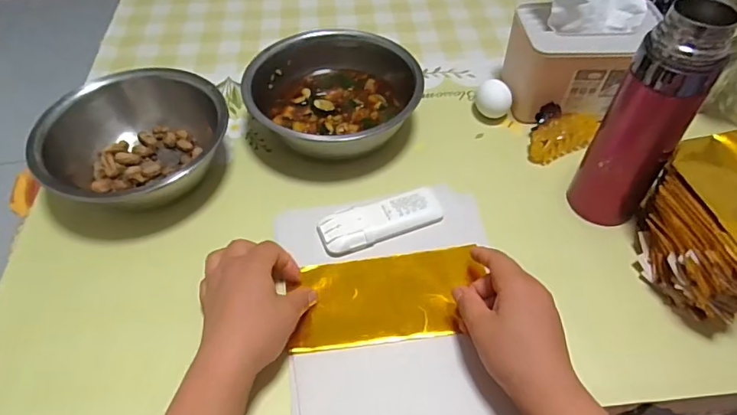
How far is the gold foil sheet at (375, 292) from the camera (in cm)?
44.6
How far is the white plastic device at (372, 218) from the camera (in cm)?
49.3
